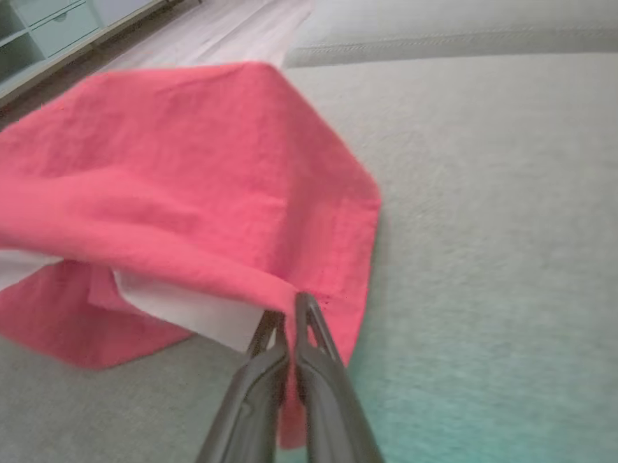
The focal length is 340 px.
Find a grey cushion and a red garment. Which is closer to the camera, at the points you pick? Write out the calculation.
Grey cushion: pixel (357, 30), depth ≈ 47.0 cm
Red garment: pixel (177, 178), depth ≈ 13.3 cm
Comparison: 13.3 < 47.0
Closer to the camera: red garment
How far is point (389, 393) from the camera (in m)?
0.123
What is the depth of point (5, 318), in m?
0.145
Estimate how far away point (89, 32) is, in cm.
192.6
